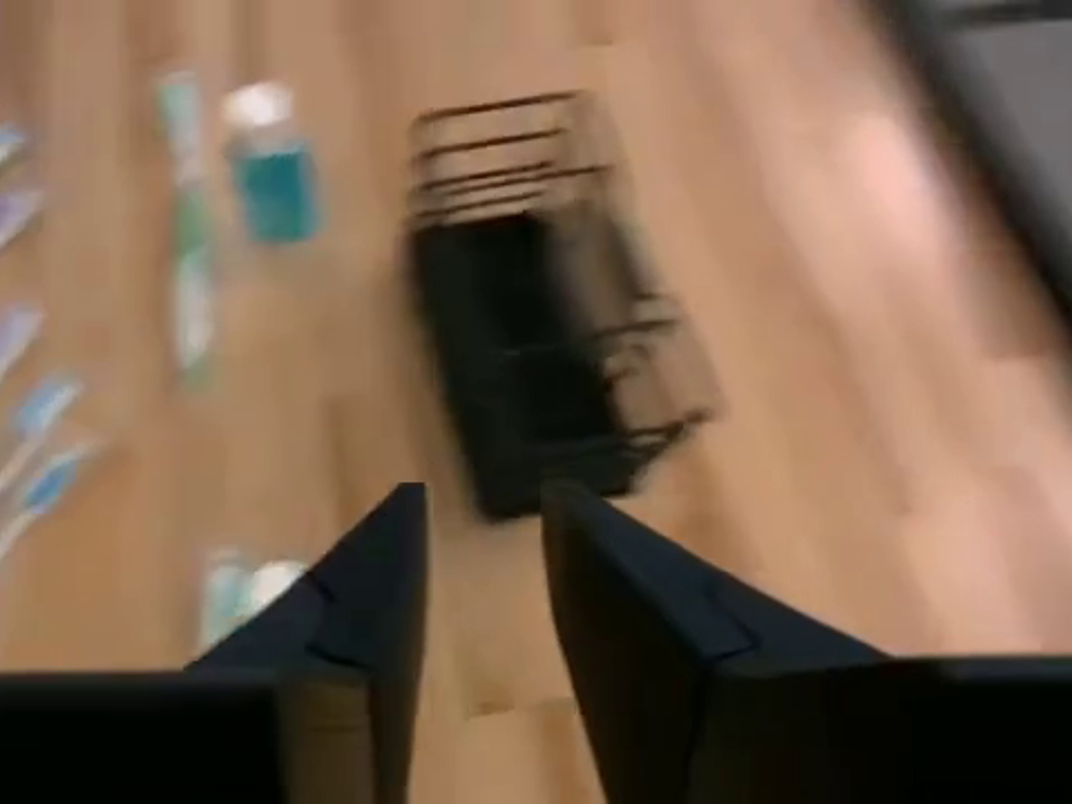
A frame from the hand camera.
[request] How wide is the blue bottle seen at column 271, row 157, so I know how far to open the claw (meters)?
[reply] I'd say 0.035 m.
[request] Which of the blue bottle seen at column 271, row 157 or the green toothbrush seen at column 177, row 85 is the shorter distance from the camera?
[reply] It's the blue bottle.
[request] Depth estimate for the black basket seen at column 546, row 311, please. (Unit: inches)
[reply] It's about 14.5 in away.
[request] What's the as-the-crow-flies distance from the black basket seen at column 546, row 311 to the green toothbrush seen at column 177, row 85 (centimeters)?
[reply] About 25.1 cm apart.
